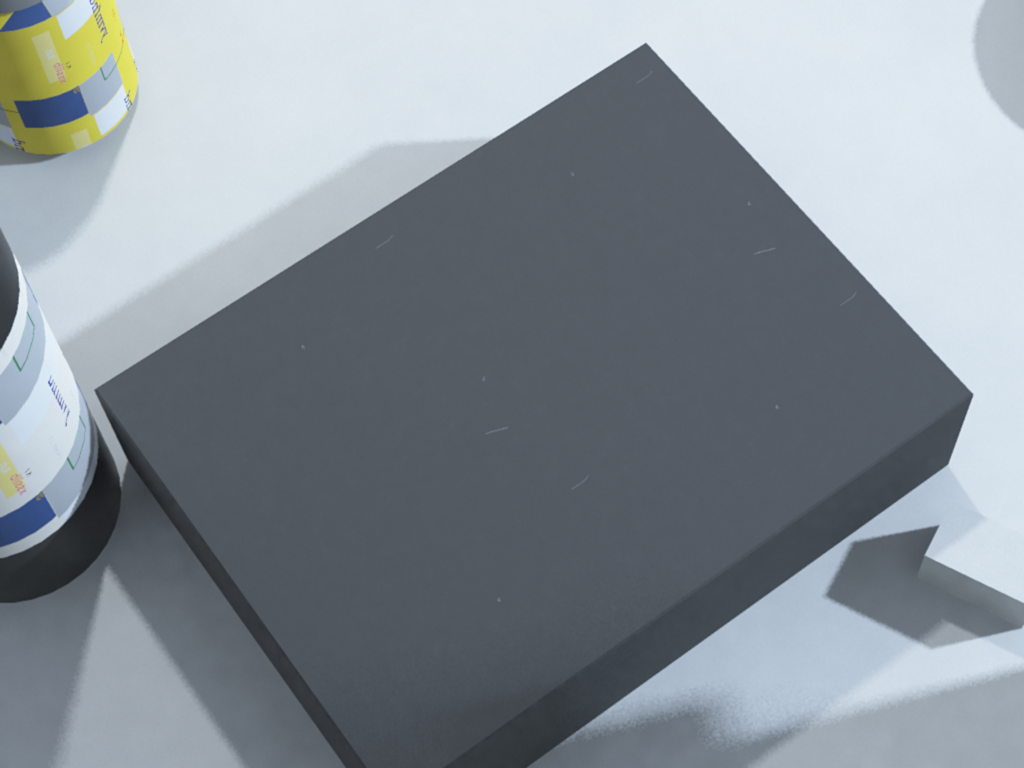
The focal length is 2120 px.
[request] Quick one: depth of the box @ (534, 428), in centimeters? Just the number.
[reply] 70.2
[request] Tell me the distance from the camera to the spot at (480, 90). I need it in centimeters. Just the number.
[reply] 83.2
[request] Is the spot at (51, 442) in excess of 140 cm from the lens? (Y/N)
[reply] N
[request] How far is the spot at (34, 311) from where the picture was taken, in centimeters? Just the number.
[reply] 64.4
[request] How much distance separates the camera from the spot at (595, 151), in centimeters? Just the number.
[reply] 74.9
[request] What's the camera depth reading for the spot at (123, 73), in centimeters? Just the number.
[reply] 81.1
